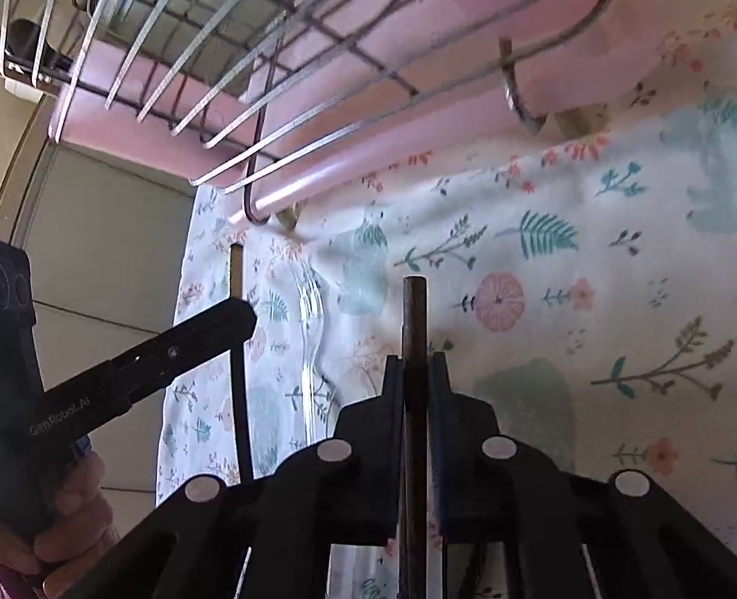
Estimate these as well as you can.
distance camera to the spot at <627, 199> ... 121 mm
estimated depth of the spot at <516, 28> ... 109 mm
camera-nearest of the spot at <329, 427> and the spot at <327, 458> ... the spot at <327, 458>
